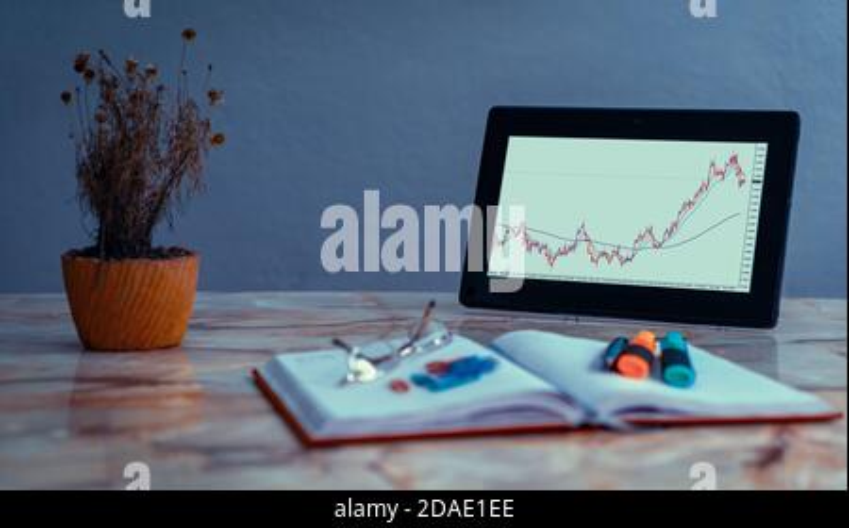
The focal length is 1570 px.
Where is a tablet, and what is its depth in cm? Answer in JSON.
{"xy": [634, 214], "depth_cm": 124.0}
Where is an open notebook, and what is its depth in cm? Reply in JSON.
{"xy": [516, 393], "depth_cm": 89.6}
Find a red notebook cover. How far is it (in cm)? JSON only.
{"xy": [502, 432], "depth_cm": 89.3}
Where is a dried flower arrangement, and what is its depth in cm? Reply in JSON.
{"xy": [136, 149], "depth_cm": 108.3}
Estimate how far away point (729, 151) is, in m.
1.222
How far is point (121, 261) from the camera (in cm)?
108.7
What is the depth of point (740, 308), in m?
1.187
